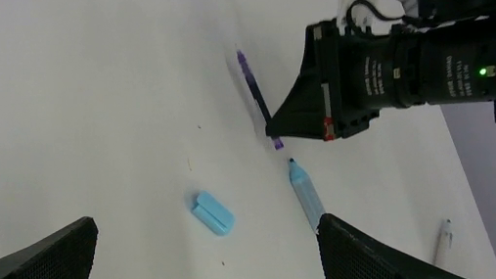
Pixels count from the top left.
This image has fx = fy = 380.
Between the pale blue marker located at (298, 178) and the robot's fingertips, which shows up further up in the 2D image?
the pale blue marker located at (298, 178)
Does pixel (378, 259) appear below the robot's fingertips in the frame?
yes
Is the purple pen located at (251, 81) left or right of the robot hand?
right
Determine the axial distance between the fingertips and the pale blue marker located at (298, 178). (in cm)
19.0
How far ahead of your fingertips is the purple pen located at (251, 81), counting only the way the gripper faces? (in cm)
28.6
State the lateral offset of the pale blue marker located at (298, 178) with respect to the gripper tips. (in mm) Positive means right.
103
